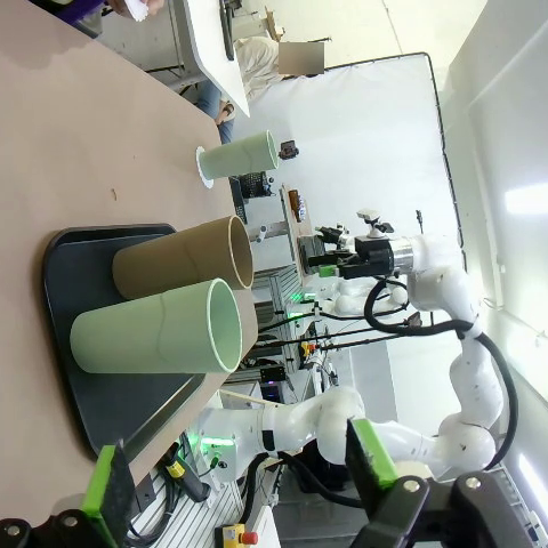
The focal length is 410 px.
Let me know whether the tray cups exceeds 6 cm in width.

yes

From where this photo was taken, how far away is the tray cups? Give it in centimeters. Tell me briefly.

34.7 cm.

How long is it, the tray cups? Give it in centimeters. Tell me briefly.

Best guess, 17.1 cm.

